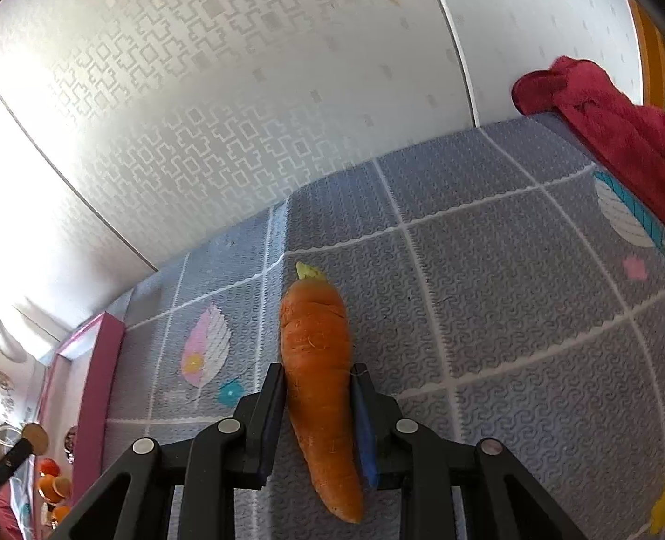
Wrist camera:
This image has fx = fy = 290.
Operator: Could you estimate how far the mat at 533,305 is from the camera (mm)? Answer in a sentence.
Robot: The mat at 533,305 sits 111 millimeters from the camera.
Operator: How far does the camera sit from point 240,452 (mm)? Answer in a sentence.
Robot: The distance from the camera to point 240,452 is 63 millimeters.
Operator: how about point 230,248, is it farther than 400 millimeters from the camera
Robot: No
